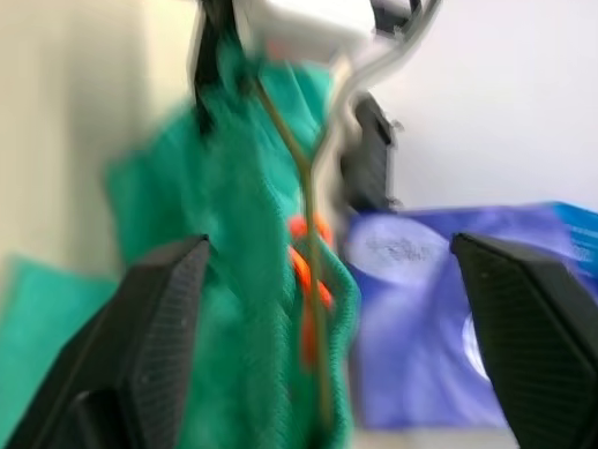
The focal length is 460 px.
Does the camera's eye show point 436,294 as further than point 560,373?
Yes

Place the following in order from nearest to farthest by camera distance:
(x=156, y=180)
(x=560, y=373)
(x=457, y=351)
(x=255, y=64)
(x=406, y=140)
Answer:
(x=560, y=373), (x=255, y=64), (x=156, y=180), (x=457, y=351), (x=406, y=140)

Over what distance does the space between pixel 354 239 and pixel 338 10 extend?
1.267ft

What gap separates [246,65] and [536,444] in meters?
0.176

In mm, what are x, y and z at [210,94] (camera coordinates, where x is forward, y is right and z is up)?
(236, -46, 69)

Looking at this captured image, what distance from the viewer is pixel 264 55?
182mm

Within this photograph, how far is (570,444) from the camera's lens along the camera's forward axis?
66 millimetres

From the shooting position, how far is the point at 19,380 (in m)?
0.185

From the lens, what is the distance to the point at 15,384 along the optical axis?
184 millimetres

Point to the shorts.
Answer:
[234,217]

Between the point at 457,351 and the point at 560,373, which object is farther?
the point at 457,351

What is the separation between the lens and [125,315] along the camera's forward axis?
0.221ft

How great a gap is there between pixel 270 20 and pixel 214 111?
9.2cm

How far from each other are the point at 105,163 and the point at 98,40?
81mm

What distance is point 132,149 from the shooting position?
27.9 cm

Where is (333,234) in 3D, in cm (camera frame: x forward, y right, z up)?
(54.7, 4.1, -1.2)

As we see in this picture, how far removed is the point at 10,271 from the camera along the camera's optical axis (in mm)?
199

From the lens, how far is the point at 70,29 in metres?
0.258
